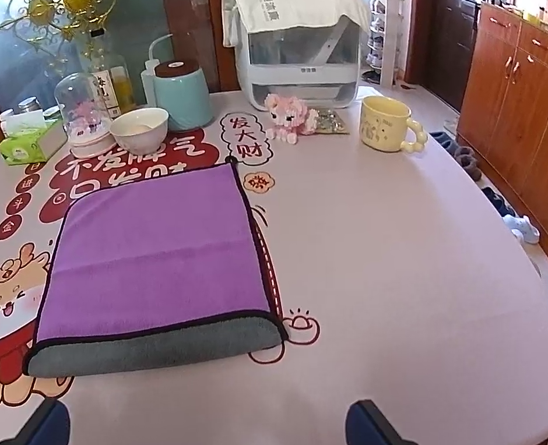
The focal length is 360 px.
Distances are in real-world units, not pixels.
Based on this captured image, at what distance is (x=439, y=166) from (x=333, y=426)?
52.9cm

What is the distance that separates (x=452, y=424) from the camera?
294 millimetres

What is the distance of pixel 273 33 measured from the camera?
651 millimetres

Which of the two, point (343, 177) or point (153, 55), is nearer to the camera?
point (343, 177)

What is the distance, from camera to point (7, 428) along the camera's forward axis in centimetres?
25.6

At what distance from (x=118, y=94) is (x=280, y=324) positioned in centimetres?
65.8

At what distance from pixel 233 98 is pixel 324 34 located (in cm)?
27.9

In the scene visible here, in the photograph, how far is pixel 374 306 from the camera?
39.9 centimetres

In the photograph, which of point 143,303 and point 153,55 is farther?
point 153,55

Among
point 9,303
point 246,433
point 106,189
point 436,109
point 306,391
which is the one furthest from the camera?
point 436,109

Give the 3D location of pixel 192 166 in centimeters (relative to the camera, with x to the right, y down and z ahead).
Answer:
(-13.7, -10.0, 60.2)

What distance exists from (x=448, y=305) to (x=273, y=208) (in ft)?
0.903

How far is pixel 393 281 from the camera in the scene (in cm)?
42.9

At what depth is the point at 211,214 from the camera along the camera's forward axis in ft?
1.644

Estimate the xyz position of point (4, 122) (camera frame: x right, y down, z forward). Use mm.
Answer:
(-619, -287, 661)

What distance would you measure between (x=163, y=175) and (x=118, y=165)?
0.109 m

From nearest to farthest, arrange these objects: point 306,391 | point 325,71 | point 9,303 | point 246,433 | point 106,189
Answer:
1. point 246,433
2. point 306,391
3. point 9,303
4. point 106,189
5. point 325,71

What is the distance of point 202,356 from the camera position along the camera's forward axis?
0.337 meters

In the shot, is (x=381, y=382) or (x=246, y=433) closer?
(x=246, y=433)

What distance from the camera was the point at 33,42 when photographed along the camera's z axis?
67.1cm

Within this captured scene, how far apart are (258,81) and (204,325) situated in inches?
21.02

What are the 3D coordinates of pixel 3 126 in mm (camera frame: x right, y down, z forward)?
(-629, -280, 668)

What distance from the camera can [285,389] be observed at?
321mm
